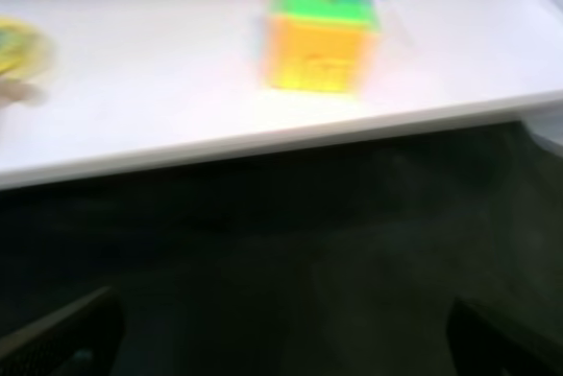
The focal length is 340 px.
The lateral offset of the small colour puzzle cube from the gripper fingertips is 1.7cm to the right.
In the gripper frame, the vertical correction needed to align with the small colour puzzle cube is 6.4cm up.
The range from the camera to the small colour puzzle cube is 17.8cm.
